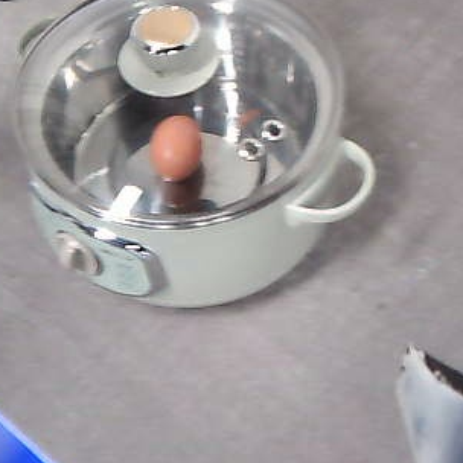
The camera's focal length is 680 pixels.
With respect to the picture, does the knob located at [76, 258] head down or up to reach the egg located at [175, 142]?
Answer: Up.
To place the knob at the horizontal centre of the image, should we move it left or right?
Answer: Right.
Someone wants to drag the egg to the knob. Do they drag it right or left in the picture?
Answer: Left.
